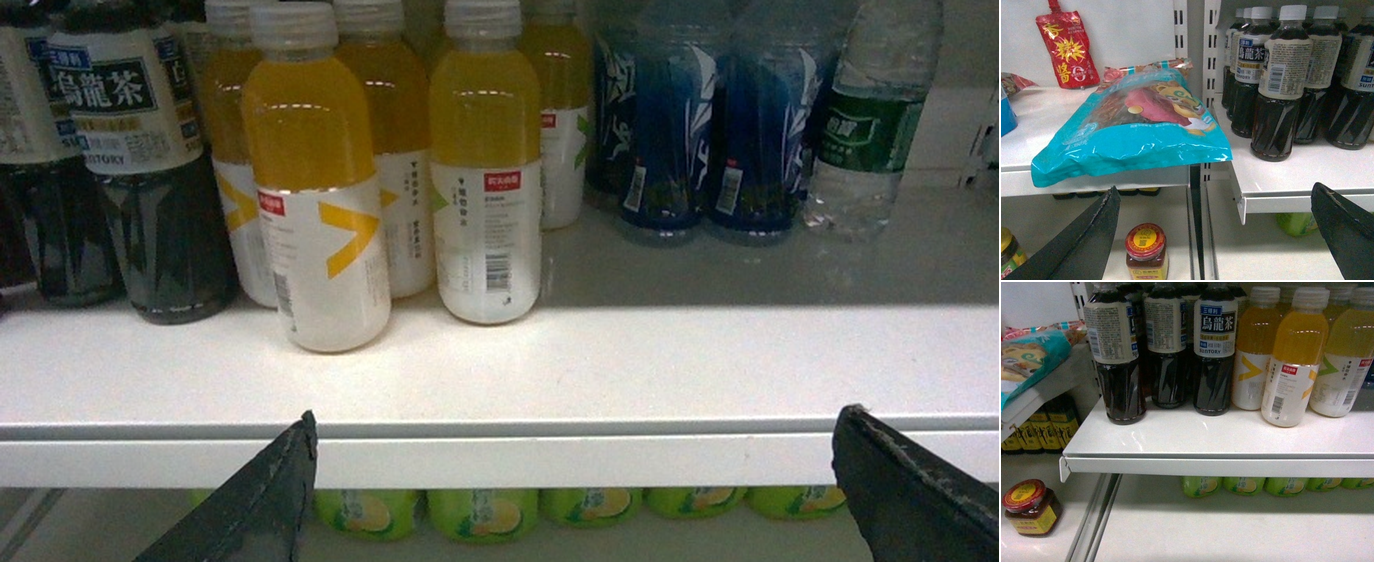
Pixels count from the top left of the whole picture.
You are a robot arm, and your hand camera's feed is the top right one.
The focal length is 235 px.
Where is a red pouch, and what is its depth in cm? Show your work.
Pixel: (1065, 50)
Edge pixels: (1048, 51), (1088, 36)
Apparent span = √((1088 - 1048)² + (51 - 36)²) = 43 px
Real span ≈ 9.1 cm
Depth = focal length × real span / apparent span = 235 × 9.1 / 43 = 49.7 cm
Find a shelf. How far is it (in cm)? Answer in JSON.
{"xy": [1304, 175], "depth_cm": 33.3}
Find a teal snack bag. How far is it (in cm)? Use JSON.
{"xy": [1141, 128], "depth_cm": 26.2}
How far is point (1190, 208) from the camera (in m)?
0.648
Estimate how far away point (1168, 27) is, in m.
0.517
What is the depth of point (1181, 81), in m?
0.422
